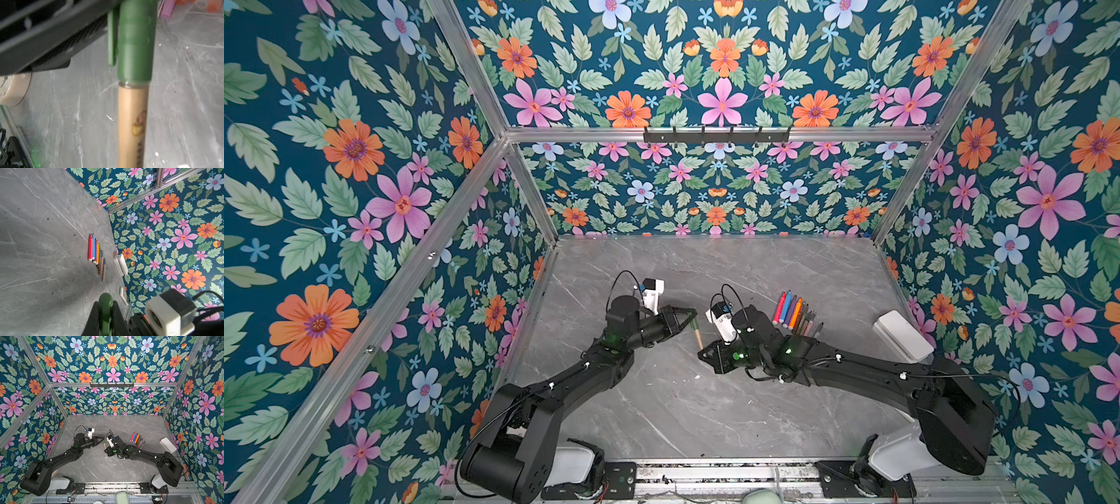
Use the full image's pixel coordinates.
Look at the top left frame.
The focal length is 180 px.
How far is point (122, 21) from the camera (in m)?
0.060
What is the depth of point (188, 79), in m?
0.221
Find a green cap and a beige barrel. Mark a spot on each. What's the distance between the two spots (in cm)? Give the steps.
Green cap: at (136, 30), depth ≈ 5.9 cm
Beige barrel: at (132, 133), depth ≈ 6.9 cm
Offset in the image plane ≈ 3.4 cm
Depth offset = 6.9 − 5.9 = 1.0 cm
Straight-line distance = √(offset in the image plane² + depth offset²) = √(3.4² + 1.0²) = 3.5 cm
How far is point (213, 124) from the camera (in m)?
0.195
